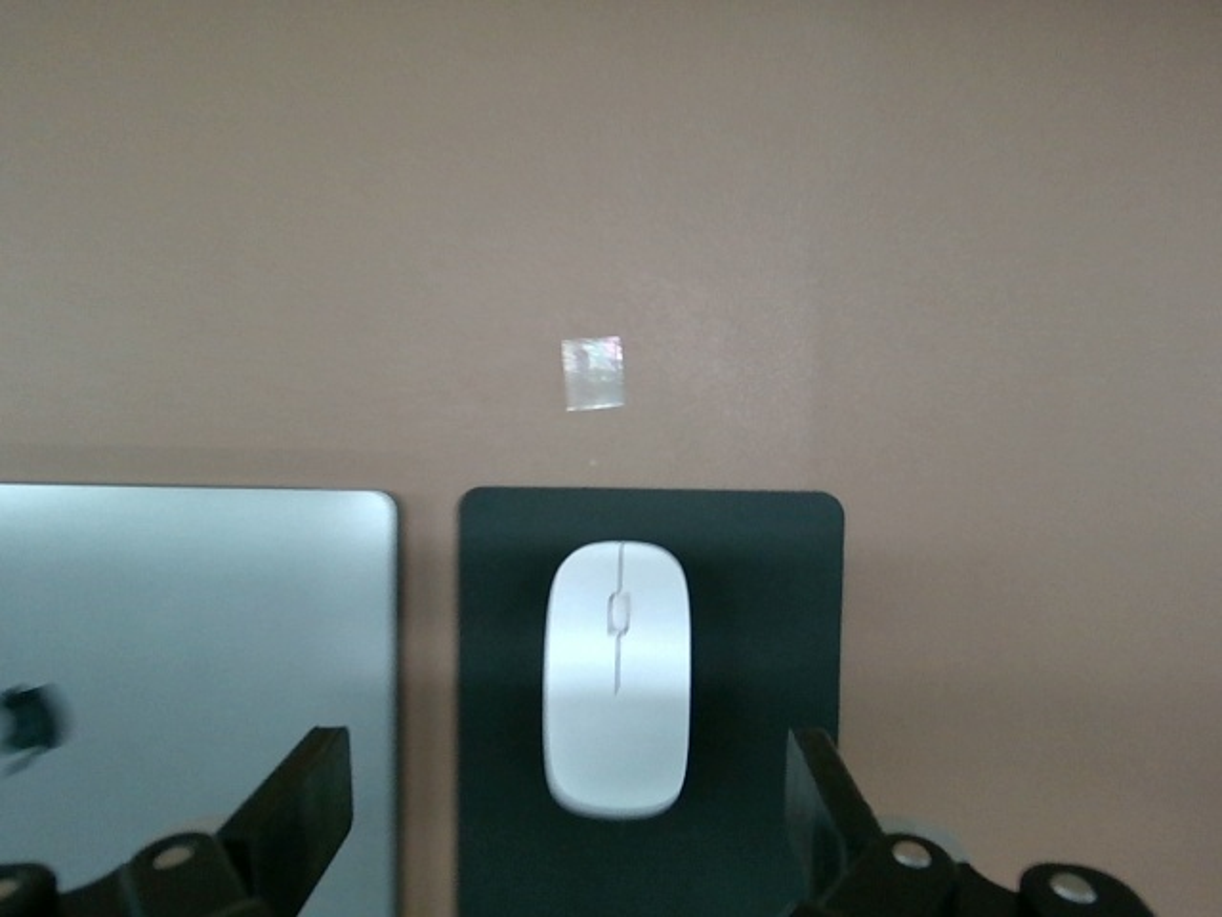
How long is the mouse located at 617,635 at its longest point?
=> 11.2cm end to end.
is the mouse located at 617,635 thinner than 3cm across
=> No.
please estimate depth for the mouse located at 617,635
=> Somewhere near 29.8cm.
